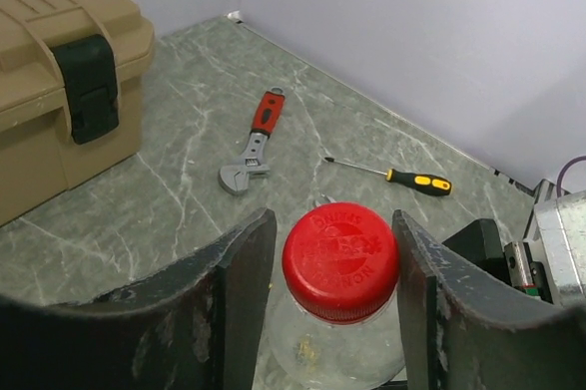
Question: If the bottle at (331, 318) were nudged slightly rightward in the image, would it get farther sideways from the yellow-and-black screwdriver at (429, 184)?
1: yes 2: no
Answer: 2

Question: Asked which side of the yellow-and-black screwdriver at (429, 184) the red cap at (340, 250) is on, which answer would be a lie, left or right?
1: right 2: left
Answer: 1

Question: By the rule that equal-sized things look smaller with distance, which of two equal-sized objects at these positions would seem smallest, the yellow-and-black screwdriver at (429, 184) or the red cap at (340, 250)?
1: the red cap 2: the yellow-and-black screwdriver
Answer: 2

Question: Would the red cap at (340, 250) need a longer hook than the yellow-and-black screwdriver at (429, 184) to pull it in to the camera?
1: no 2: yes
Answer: 1

